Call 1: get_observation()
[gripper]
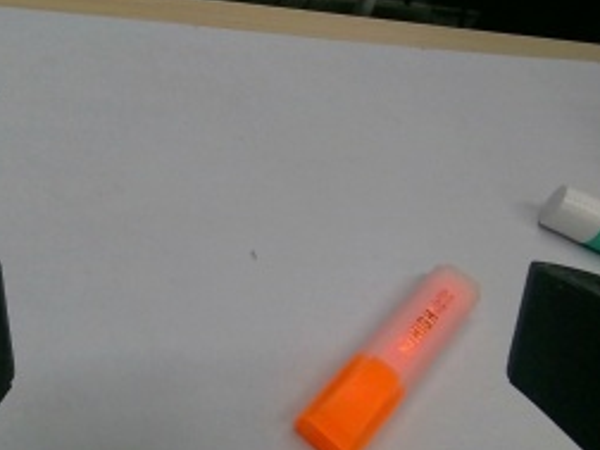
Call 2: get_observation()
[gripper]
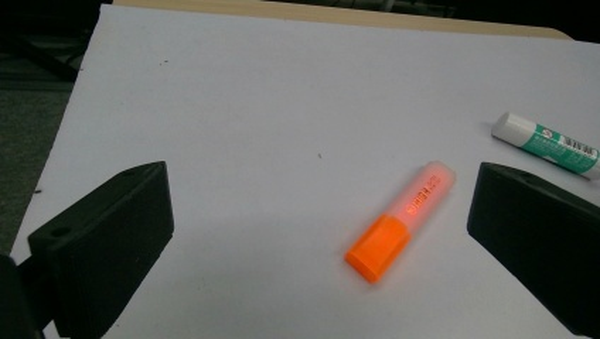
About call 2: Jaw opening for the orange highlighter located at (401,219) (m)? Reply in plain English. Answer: Best guess: 0.023 m.
